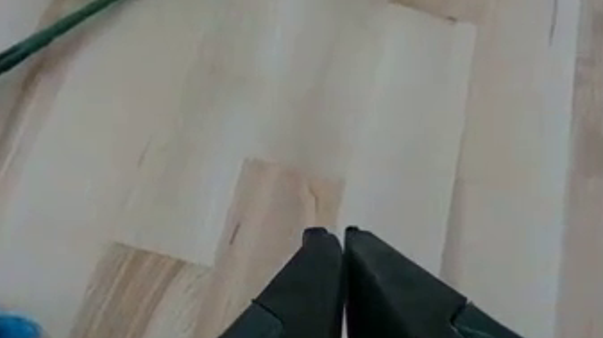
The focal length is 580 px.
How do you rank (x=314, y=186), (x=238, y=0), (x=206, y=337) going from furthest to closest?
(x=238, y=0)
(x=314, y=186)
(x=206, y=337)

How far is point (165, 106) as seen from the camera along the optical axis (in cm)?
24.9

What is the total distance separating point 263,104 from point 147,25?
6.7 cm

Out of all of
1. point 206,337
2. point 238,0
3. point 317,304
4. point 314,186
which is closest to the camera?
point 317,304

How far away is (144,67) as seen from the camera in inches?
10.06

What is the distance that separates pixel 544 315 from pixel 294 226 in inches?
4.03

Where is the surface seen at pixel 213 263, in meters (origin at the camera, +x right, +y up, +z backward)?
(-0.034, -0.037, -0.227)

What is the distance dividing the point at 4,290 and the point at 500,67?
0.748 feet

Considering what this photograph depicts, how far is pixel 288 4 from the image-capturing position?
271 millimetres

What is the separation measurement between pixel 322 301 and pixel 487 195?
0.598 feet

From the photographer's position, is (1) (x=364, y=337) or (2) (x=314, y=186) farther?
(2) (x=314, y=186)

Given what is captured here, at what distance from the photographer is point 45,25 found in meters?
0.261

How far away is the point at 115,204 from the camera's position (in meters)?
0.233

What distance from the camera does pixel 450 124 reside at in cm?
25.3

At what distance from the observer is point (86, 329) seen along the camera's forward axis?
216 millimetres

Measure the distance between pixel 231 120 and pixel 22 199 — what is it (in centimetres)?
9.1

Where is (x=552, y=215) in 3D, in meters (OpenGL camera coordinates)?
(0.103, -0.019, -0.240)

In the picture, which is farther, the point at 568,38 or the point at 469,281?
the point at 568,38

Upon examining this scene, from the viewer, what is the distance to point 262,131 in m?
0.247

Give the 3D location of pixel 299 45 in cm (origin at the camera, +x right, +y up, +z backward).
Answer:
(-0.1, 5.6, -26.3)

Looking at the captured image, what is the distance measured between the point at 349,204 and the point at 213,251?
58 millimetres

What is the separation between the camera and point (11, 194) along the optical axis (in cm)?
23.2

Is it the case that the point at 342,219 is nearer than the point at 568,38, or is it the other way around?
the point at 342,219
